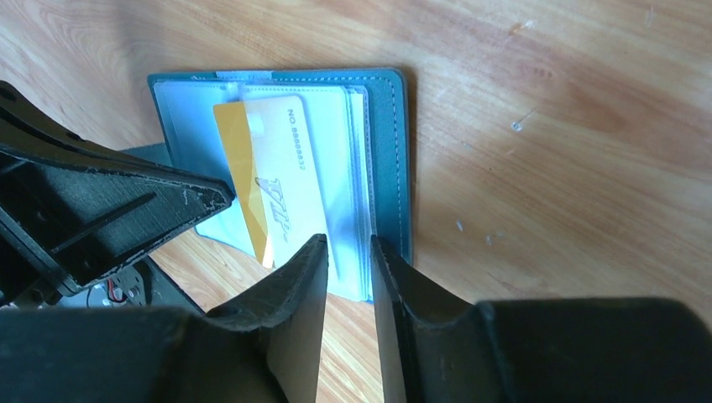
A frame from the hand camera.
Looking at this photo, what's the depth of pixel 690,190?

8.8 cm

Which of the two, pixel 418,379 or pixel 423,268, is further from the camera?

pixel 423,268

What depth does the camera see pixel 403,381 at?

7.2 cm

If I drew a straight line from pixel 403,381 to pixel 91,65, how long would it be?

29.5 cm

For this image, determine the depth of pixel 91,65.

25.1 cm

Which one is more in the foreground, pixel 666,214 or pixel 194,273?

pixel 666,214

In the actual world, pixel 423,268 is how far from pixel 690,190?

8.5 cm

